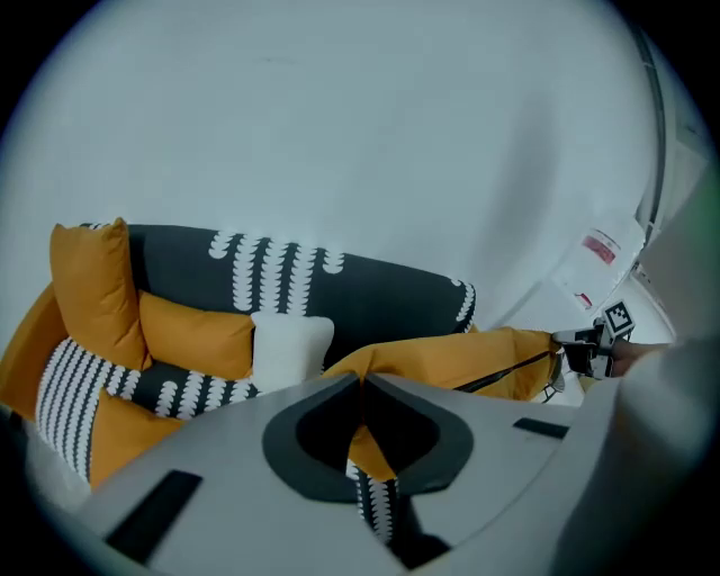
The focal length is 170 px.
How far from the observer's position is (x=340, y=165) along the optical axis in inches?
11.63

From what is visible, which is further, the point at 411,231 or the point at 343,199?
the point at 411,231

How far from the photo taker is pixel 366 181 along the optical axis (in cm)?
32.3

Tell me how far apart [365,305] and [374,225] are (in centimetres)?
20.3

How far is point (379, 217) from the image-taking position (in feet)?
1.247

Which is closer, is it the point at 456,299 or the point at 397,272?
the point at 397,272

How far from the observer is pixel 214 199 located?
284 millimetres

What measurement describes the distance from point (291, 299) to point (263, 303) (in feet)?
0.229

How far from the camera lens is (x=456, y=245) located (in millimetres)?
454

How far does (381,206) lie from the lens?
36.3cm

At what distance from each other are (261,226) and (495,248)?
2.272 ft

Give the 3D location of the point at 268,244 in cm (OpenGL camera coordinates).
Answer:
(-20.6, 10.2, -35.1)

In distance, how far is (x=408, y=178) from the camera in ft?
1.063

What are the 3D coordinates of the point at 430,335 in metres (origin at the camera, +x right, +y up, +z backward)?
(0.242, -0.159, -0.545)

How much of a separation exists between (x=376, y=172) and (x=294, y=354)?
0.454 m

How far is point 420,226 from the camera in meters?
0.404

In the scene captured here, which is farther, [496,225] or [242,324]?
[496,225]

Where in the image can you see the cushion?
(473, 358)
